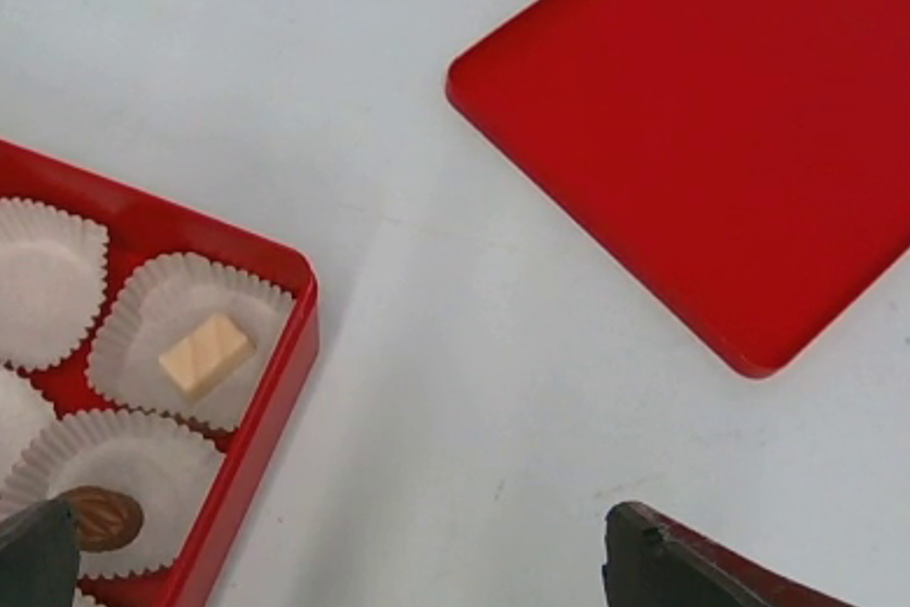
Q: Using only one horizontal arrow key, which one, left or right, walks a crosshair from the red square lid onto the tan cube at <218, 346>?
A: left
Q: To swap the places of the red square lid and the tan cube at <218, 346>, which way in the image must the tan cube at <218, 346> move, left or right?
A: right
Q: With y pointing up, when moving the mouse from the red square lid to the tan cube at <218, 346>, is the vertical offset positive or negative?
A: negative
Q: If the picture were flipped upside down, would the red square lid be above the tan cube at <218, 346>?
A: no
